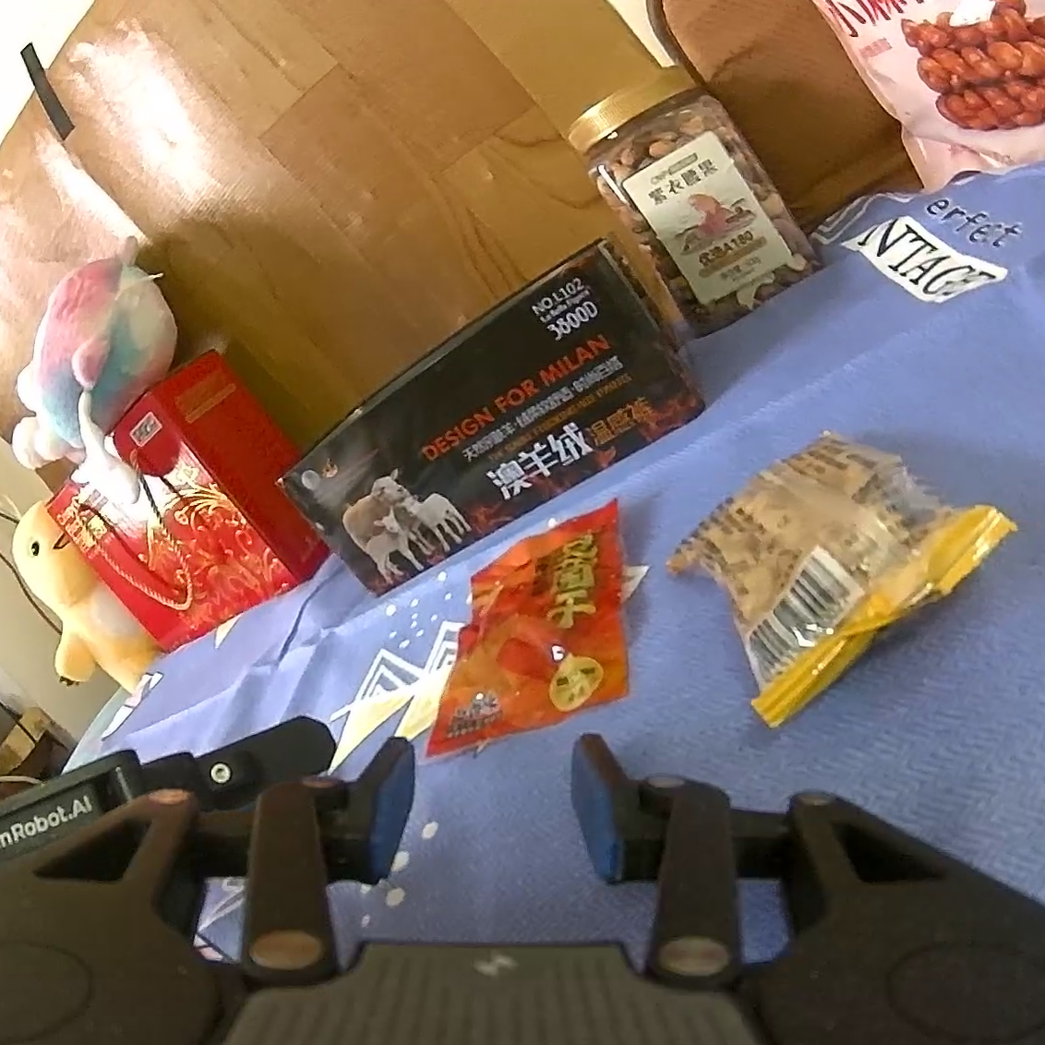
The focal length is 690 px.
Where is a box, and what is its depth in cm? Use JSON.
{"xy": [566, 378], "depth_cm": 28.7}
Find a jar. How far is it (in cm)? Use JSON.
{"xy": [669, 157], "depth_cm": 32.0}
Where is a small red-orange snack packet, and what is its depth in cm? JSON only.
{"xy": [541, 653], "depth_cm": 20.9}
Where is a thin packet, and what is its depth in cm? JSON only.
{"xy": [833, 545], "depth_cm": 12.7}
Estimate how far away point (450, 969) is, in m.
0.054
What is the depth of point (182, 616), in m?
0.578
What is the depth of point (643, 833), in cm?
8.9
